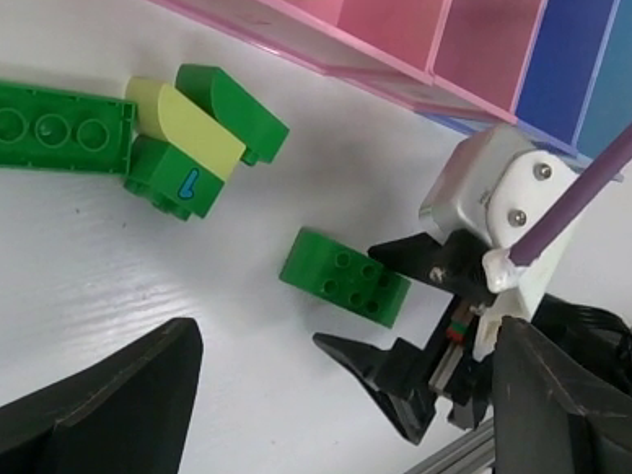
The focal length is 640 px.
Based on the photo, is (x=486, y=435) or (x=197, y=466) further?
(x=486, y=435)

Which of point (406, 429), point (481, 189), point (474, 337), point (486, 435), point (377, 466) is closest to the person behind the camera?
point (481, 189)

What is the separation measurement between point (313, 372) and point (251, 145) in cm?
16.3

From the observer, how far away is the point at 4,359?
0.887 feet

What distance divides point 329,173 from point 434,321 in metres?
0.16

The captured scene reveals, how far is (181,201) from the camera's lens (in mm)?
273

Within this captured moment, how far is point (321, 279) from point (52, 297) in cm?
13.2

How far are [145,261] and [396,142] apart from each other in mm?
172

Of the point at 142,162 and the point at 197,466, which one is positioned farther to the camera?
the point at 197,466

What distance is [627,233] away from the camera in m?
0.65

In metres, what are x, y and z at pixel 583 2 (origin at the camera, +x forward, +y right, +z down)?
(0.397, 0.168, -0.147)

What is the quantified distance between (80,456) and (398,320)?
1.178ft

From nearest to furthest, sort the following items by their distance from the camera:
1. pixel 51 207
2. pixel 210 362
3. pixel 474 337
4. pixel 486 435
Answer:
pixel 474 337
pixel 51 207
pixel 210 362
pixel 486 435

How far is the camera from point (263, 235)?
0.34 metres

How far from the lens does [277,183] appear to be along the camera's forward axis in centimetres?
34.2

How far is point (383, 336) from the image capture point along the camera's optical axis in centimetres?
42.6

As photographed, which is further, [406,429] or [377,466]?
[377,466]

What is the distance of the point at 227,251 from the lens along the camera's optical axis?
1.084 feet

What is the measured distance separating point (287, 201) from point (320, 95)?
0.194 feet

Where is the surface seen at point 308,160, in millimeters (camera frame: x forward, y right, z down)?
(352, -4, -41)

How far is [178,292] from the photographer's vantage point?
1.041 feet

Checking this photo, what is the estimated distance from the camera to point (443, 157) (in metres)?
0.42

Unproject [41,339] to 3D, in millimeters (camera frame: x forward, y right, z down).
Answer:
(278, -118, 44)
